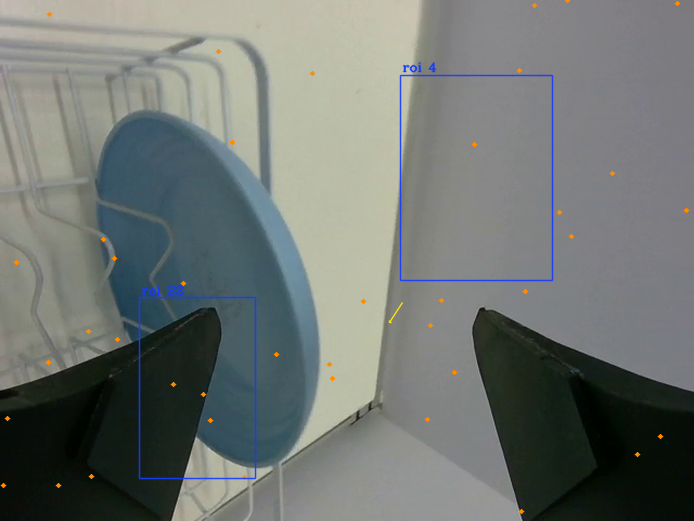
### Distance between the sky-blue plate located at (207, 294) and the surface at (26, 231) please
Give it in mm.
131

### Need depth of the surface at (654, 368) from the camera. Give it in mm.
413

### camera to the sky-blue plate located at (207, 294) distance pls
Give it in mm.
225

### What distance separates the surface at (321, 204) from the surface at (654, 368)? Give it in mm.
366

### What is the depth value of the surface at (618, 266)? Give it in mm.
417

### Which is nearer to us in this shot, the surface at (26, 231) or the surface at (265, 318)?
surface at (265, 318)

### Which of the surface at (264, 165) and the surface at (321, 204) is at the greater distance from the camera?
surface at (321, 204)

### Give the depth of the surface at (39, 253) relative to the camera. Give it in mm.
266

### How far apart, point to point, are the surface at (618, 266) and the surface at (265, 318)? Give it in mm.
382

